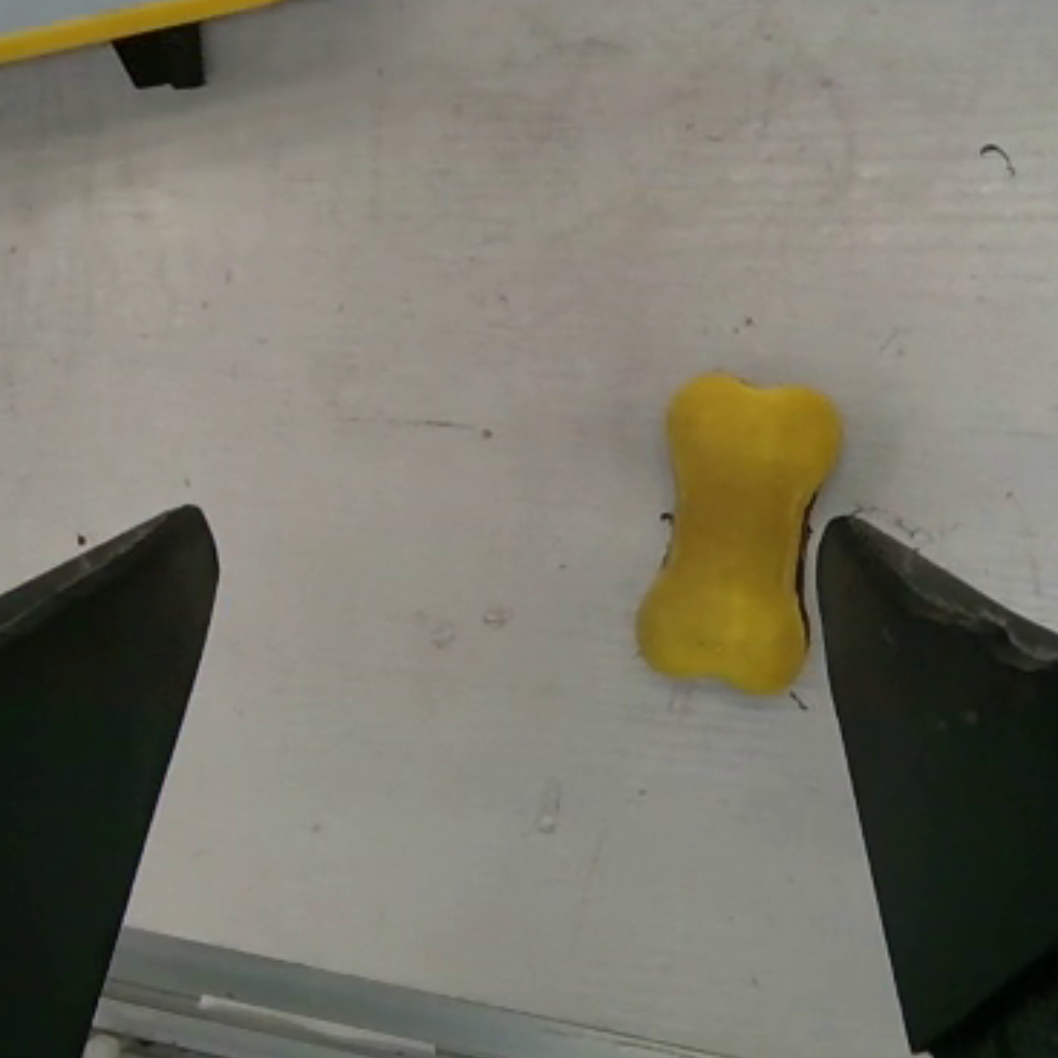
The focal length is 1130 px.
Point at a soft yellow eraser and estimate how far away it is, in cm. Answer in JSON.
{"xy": [753, 451], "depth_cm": 25.7}
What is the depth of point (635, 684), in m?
0.288
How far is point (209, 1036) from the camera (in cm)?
33.0
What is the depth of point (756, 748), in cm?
28.2
